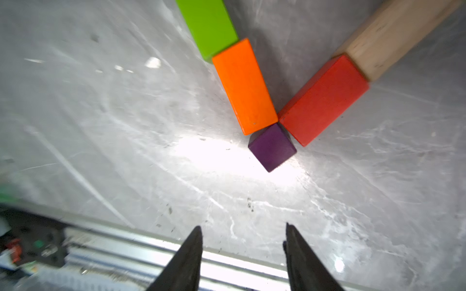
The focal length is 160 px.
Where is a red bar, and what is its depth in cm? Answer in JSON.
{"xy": [335, 87], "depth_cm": 11.5}
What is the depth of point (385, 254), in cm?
18.1
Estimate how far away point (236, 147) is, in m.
0.164
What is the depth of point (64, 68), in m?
0.161
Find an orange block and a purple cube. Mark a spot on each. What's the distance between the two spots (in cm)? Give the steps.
Orange block: pixel (235, 62), depth: about 11.6 cm
Purple cube: pixel (272, 149), depth: about 13.0 cm
Difference in the image plane: about 6.5 cm
Depth difference = 13.0 - 11.6 = 1.4 cm
Total distance = sqrt(difference in the image plane^2 + depth difference^2) = sqrt(6.5^2 + 1.4^2) = 6.6 cm
